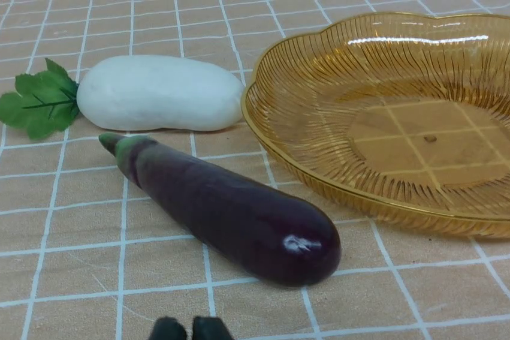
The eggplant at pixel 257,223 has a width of 40 millimetres.
